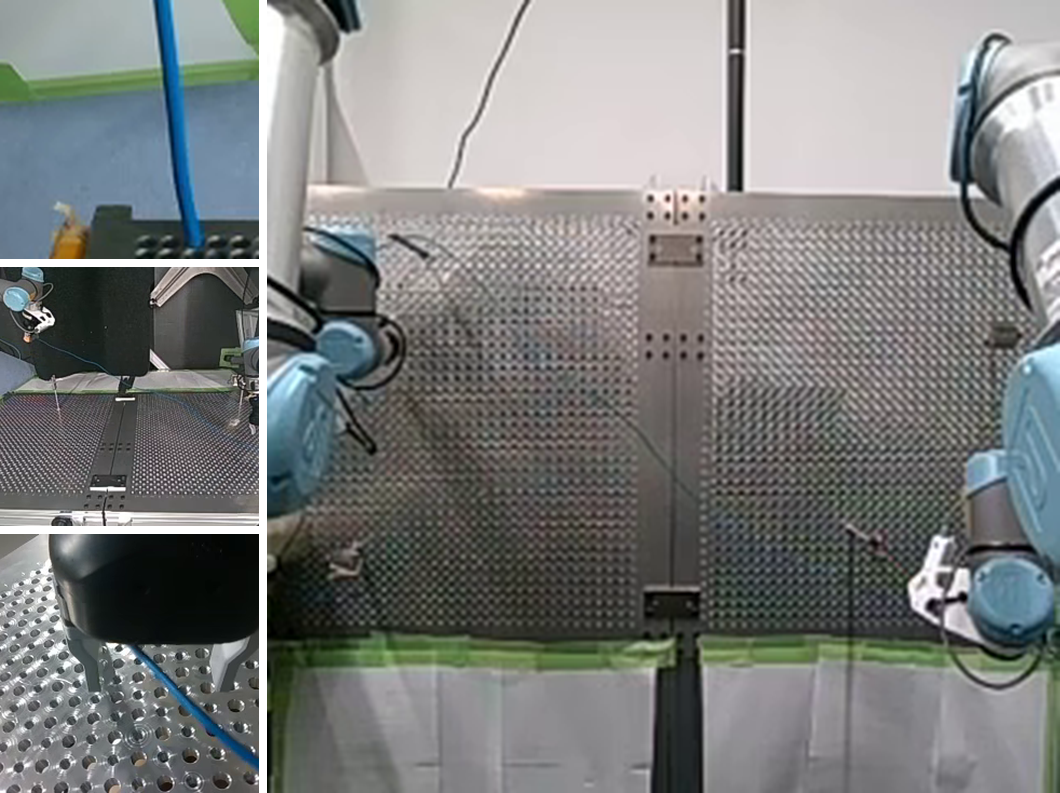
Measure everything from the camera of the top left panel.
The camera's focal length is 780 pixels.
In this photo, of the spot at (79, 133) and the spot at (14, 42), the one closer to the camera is the spot at (14, 42).
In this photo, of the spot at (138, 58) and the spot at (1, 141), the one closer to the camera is the spot at (138, 58).
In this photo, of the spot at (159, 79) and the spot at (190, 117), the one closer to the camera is the spot at (159, 79).
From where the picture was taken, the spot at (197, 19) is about 0.586 meters away.
